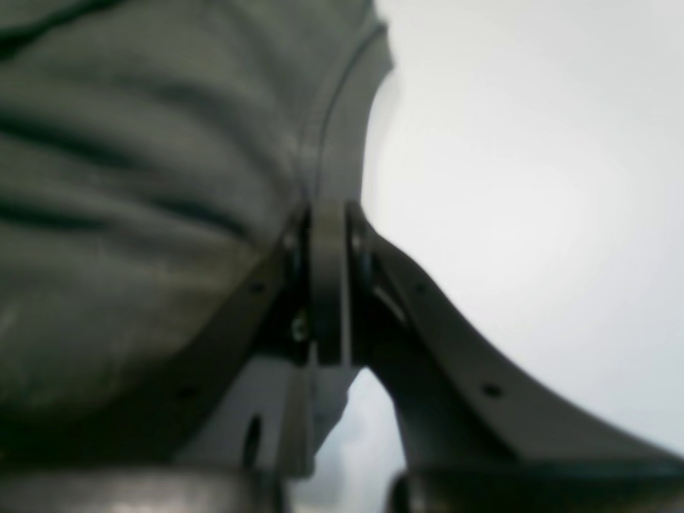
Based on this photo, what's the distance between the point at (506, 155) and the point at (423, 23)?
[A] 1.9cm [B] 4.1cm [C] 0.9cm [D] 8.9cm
[D] 8.9cm
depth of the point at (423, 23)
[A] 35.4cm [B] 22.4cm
[B] 22.4cm
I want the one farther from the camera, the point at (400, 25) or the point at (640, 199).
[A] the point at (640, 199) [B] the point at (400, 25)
[A] the point at (640, 199)
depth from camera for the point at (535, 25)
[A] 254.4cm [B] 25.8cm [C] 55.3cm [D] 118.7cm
[B] 25.8cm
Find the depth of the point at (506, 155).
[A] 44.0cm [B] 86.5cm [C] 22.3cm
[C] 22.3cm
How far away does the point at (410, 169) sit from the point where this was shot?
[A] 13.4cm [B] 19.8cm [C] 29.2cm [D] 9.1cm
[B] 19.8cm
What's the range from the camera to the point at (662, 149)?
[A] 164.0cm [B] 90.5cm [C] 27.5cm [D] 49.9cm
[C] 27.5cm
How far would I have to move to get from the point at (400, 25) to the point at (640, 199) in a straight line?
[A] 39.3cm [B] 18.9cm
[B] 18.9cm
